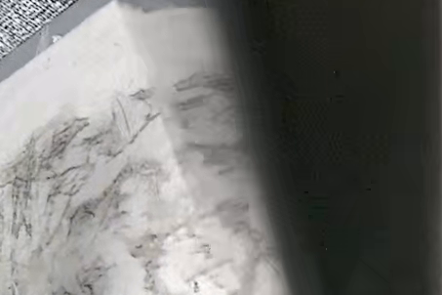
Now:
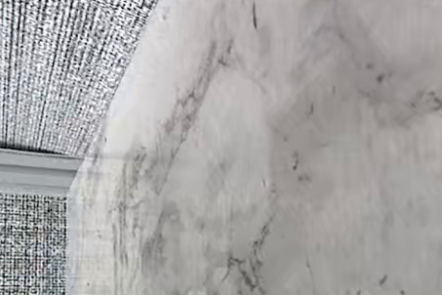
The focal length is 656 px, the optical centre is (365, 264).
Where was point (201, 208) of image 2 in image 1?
[202, 156]
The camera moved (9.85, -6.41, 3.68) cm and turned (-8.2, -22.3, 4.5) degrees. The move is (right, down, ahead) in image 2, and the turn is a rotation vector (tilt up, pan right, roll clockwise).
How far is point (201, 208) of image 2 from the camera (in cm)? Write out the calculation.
Same point in image 1: (202, 156)
Lens distortion: small, but non-square pixels can throw off triangulation
Depth ≈ 24.8 cm
